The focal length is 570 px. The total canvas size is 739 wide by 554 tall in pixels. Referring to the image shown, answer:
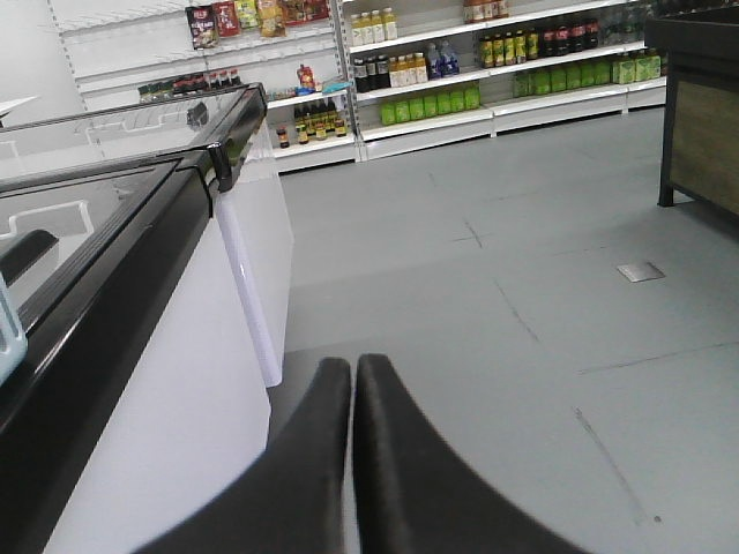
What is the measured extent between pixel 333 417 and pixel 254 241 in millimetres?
1082

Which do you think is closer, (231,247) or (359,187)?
(231,247)

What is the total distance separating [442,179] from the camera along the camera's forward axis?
3.26 meters

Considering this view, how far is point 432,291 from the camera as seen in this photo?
2.09m

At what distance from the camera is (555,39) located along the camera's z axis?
381.2 centimetres

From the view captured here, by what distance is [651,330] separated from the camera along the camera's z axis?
1.67 metres

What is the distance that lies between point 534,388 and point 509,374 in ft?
0.28

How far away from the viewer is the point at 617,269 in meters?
2.02

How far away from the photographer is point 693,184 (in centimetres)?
220.5

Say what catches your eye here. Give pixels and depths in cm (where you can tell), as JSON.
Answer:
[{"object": "freezer", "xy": [174, 394], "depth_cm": 60.9}, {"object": "basket", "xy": [7, 329]}]

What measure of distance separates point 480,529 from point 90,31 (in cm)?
445.0

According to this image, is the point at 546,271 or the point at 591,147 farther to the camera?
the point at 591,147

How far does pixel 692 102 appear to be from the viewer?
6.939 feet

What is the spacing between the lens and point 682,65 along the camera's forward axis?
7.005ft

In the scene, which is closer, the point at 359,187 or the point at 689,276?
the point at 689,276

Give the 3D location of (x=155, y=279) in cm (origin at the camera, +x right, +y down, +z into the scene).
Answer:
(-20.6, 2.9, 58.6)

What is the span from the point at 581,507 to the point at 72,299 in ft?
3.64

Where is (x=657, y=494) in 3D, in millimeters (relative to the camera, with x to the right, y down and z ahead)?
(614, 496, 1172)
